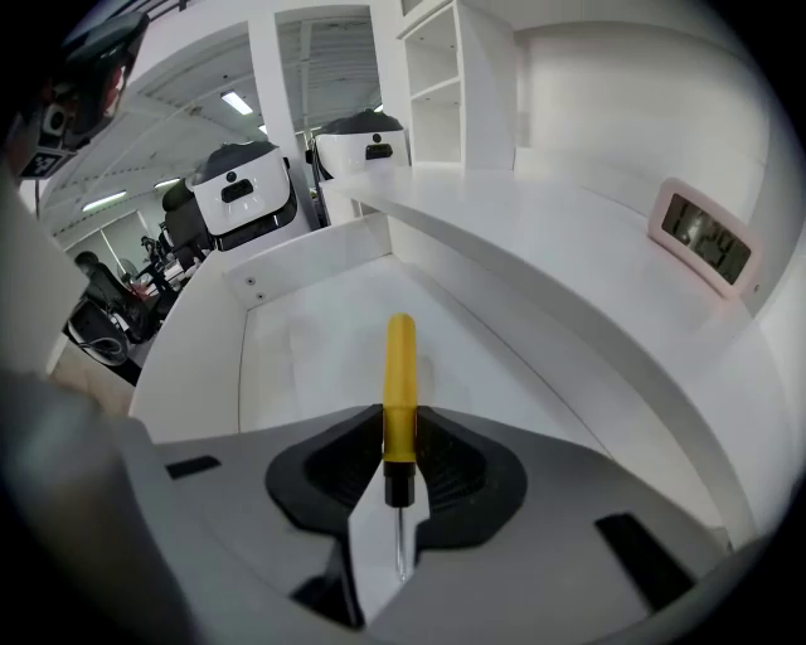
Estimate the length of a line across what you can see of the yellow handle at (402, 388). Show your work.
Physical size ≈ 2.0 cm
Opposite edges: (384, 388), (416, 388)
Size in pixels = 416 - 384 = 32 px
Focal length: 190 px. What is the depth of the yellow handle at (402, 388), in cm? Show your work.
Depth = focal length × physical size / size in pixels = 190 × 2.0 / 32 = 11.9 cm
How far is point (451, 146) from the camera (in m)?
0.602
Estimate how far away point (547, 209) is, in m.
0.133
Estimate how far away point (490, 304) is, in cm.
17.6
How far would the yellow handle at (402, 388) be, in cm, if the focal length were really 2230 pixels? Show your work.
Depth = focal length × physical size / size in pixels = 2230 × 2.0 / 32 = 139.4 cm
